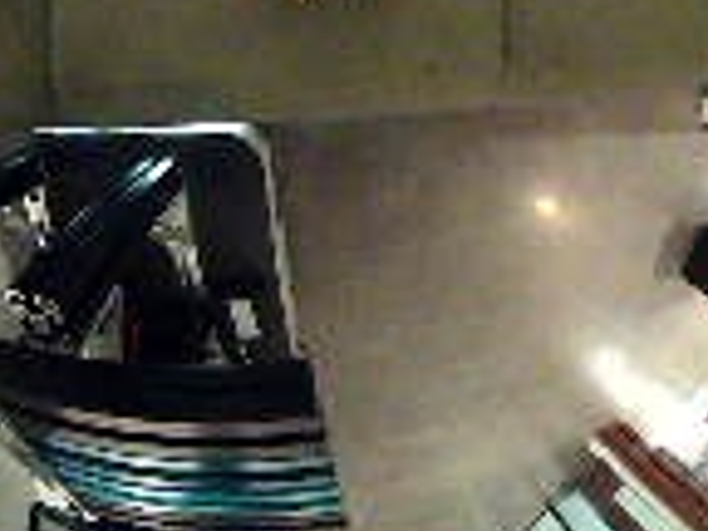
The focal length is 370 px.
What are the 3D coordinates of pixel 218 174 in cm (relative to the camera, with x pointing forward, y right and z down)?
(52.4, -19.5, -11.6)

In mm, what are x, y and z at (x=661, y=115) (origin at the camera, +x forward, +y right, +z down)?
(1003, 1118, -432)

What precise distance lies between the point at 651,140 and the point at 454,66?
116.9 centimetres

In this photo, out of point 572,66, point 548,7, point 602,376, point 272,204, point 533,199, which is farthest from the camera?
point 602,376

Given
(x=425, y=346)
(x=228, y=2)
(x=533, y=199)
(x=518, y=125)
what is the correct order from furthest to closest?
1. (x=425, y=346)
2. (x=533, y=199)
3. (x=518, y=125)
4. (x=228, y=2)

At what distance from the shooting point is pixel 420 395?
1.428 m

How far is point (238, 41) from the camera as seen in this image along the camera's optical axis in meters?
0.338

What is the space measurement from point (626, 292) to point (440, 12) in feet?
5.176

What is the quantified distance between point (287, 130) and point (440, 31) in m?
0.543

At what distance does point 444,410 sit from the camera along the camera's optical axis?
1.520 m

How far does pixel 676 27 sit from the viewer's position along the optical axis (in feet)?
1.293

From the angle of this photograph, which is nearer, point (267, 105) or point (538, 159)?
point (267, 105)

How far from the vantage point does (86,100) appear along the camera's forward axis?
1.158ft

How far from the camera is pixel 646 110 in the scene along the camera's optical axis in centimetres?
97.9

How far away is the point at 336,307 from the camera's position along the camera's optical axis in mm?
1127

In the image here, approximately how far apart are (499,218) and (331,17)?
87.5 cm

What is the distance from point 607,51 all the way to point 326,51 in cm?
41.8

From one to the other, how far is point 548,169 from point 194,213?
96.0 cm

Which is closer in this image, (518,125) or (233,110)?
(233,110)

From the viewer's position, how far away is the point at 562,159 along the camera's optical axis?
39.69 inches

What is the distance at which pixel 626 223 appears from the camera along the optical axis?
1.213 m

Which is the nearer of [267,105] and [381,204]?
[267,105]

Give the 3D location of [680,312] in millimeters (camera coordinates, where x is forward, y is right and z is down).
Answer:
(1672, 1692, 456)
